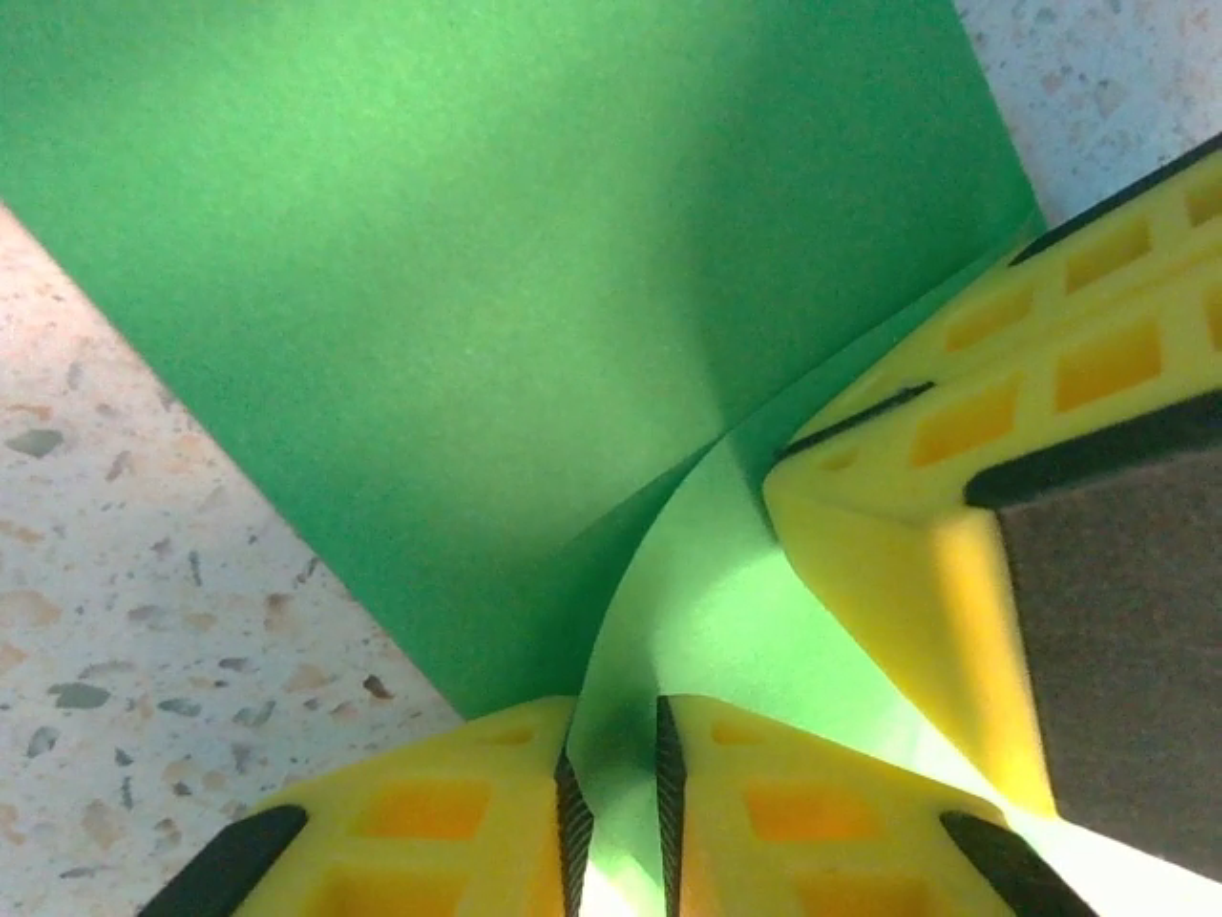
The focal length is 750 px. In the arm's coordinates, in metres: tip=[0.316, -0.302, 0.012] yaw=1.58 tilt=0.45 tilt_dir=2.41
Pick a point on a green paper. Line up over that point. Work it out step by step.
Green paper: pixel (464, 262)
Spot straight below the gripper: (620, 730)
Error right in the picture ≈ -0.017 m
Error up in the picture ≈ 0.057 m
Picture right, in the arm's axes = (cos(yaw), sin(yaw)) = (cos(1.58), sin(1.58)) = (-0.009, 1.000)
Picture up, in the arm's axes = (-sin(yaw), cos(yaw)) = (-1.000, -0.009)
Move = error right × picture right + error up × picture up = -0.017 × (-0.009, 1.000) + 0.057 × (-1.000, -0.009) = (-0.057, -0.018) m
New position = tip + move = (0.316, -0.302) + (-0.057, -0.018) = (0.259, -0.320) m
Distance to move = √((-0.057)² + (-0.018)²) = 0.060 m
Lined up before the move (within 0.02 m)? 0.060 ≥ 0.02, so no
